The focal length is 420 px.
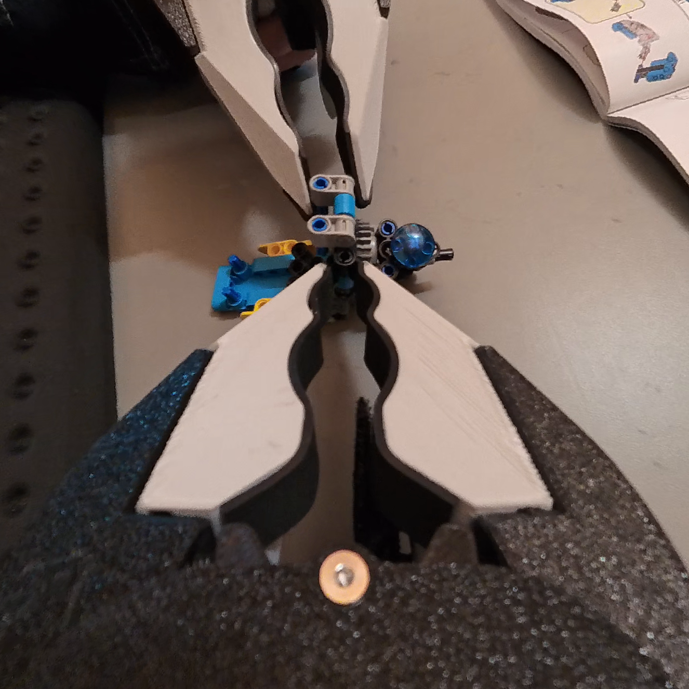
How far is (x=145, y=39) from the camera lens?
22.2 centimetres

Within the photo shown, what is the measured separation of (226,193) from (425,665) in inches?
8.73

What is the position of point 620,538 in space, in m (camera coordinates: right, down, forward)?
(0.039, 0.027, 0.061)

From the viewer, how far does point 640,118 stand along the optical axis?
18.1 centimetres

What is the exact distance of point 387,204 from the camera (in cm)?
20.2

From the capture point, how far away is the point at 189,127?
246 millimetres

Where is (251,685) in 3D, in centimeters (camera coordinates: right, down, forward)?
(-0.9, 3.4, 4.6)

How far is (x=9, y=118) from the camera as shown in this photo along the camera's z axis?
236 mm

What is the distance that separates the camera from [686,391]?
15.0 centimetres

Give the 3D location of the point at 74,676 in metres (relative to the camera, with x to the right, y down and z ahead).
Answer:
(-0.028, 0.034, 0.047)

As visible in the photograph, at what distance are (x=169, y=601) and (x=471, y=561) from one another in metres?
0.04

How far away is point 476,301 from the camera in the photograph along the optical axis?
0.18m

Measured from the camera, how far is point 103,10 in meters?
0.21

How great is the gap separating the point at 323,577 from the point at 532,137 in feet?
0.73

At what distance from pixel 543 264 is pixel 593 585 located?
0.484 feet

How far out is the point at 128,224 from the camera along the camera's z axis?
22.4 cm
